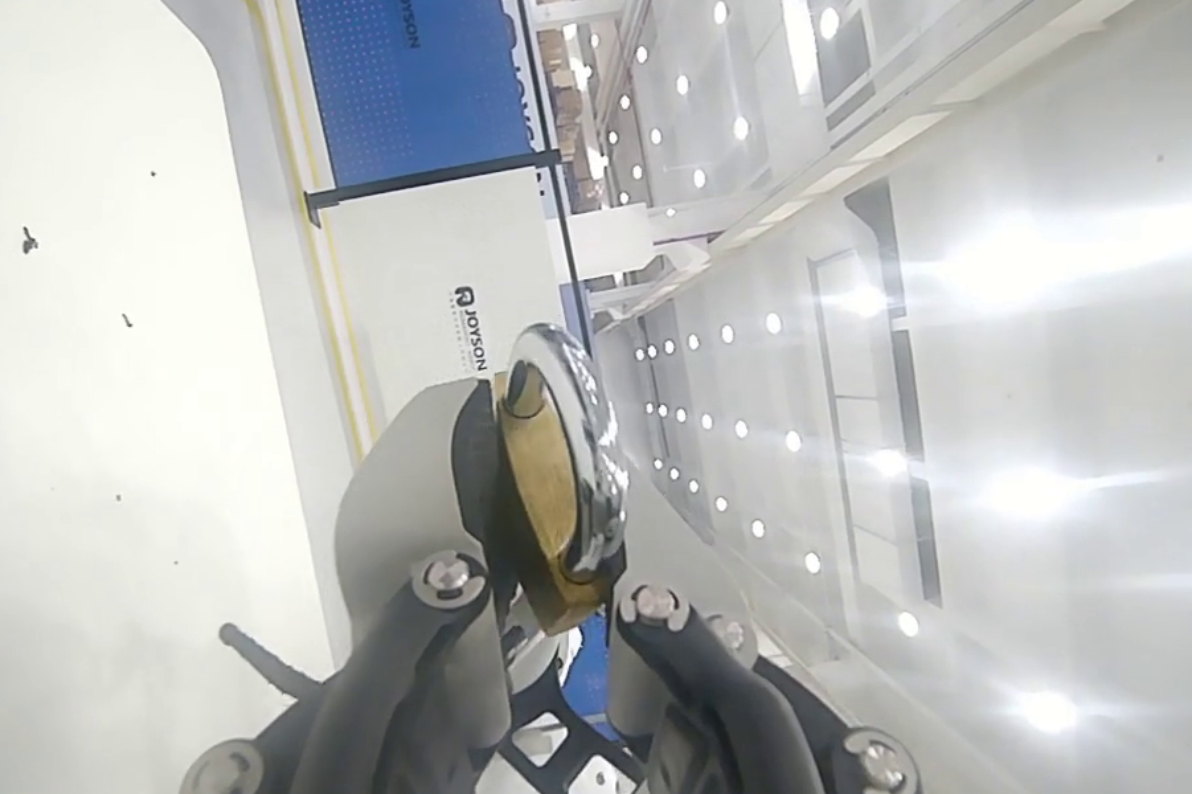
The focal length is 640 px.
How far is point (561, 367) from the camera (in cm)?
10.6
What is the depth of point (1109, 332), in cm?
340.7
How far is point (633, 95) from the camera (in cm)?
687.9
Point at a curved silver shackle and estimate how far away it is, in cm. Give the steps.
Pixel: (551, 368)
Edges: (528, 328), (614, 558)
Size in the image = sqrt((614 - 528)^2 + (558 - 328)^2) = 246 px
Actual size: about 4.2 cm
Distance from the camera = focal length * actual size / size in the image = 640 * 4.2 / 246 = 10.9 cm
